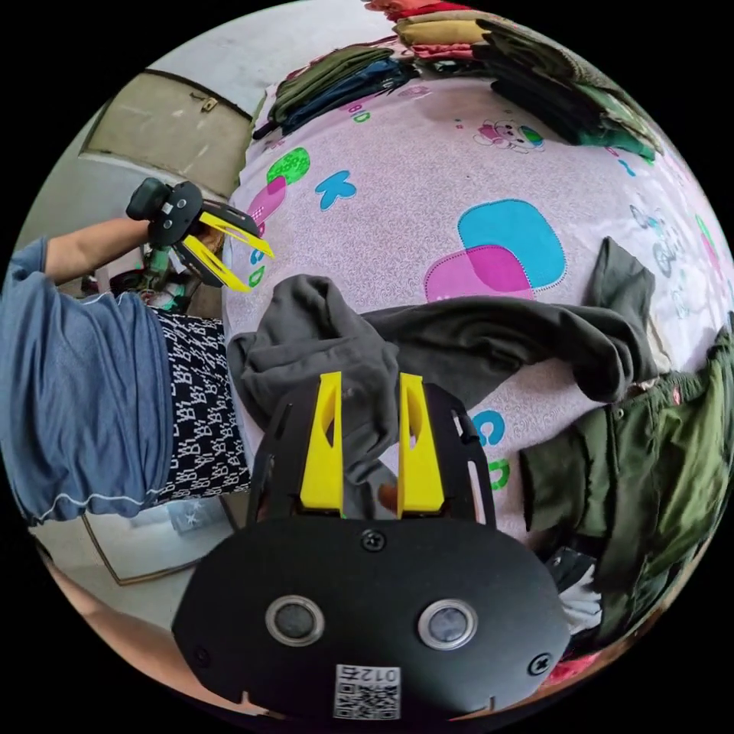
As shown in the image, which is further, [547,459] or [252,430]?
[252,430]

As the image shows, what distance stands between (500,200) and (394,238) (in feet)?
0.580

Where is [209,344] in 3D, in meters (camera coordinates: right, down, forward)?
(-0.353, -0.063, 0.396)

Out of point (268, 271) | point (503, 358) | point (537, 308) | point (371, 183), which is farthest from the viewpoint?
point (268, 271)

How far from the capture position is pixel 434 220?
259 millimetres

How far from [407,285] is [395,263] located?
1.58 inches

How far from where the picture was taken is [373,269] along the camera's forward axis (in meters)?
0.298

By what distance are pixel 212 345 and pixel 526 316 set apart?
1.818ft

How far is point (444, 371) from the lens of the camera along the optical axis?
252 millimetres

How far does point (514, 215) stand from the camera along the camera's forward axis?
213mm

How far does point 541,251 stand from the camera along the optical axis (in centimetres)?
20.3

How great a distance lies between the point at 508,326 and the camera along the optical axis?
199 mm

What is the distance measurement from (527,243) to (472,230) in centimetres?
7.9

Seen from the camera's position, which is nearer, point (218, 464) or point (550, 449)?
point (550, 449)

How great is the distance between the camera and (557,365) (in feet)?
0.671

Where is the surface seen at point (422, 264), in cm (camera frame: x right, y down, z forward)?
(7.3, -15.1, 27.0)

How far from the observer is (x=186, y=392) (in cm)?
31.5

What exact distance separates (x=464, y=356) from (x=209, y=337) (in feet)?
1.644

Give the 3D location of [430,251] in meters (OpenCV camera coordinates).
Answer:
(0.084, -0.169, 0.265)

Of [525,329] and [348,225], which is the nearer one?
[525,329]

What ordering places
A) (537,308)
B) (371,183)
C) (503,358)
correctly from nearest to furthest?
(537,308)
(503,358)
(371,183)

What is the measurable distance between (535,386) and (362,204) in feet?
1.257

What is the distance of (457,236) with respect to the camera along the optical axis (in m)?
0.249
